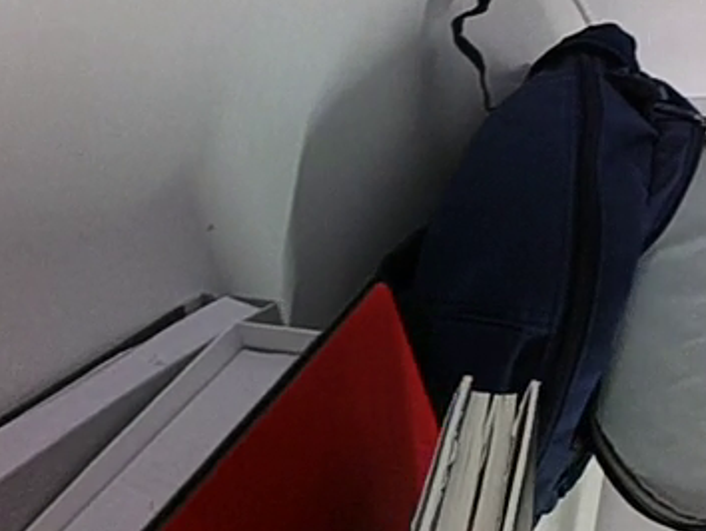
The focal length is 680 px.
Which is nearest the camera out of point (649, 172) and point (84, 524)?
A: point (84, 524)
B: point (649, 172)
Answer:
A: point (84, 524)
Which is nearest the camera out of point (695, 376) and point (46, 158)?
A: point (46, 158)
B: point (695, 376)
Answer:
A: point (46, 158)
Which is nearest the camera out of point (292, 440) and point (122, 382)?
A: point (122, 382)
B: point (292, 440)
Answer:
B: point (292, 440)
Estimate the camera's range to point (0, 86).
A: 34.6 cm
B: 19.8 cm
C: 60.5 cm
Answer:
B: 19.8 cm
